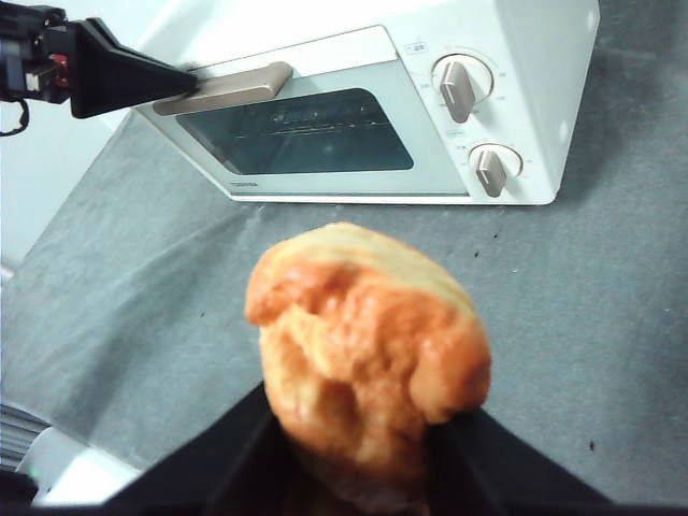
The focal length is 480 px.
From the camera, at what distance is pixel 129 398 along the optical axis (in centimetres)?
51.2

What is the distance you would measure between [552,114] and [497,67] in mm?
80

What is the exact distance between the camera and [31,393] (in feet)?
1.97

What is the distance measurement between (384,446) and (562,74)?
339 mm

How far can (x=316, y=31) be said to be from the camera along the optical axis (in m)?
0.30

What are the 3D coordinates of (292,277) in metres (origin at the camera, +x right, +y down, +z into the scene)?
(-0.010, 0.004, 0.085)

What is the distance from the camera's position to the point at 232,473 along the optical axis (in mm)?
73

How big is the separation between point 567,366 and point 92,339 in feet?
1.76

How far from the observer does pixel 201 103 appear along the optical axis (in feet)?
1.22

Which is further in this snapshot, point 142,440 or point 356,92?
point 142,440

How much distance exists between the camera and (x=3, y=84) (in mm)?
359

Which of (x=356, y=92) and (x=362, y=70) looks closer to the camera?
(x=362, y=70)

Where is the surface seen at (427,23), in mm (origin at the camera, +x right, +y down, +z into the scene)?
(40, -126, 263)

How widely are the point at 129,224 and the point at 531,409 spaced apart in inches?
23.90

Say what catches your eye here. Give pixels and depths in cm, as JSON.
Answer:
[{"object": "bread", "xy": [371, 349], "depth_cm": 7.9}, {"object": "dark grey table", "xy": [603, 323], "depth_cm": 32.8}]

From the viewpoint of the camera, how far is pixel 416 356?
0.08m

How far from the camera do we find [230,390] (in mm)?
453
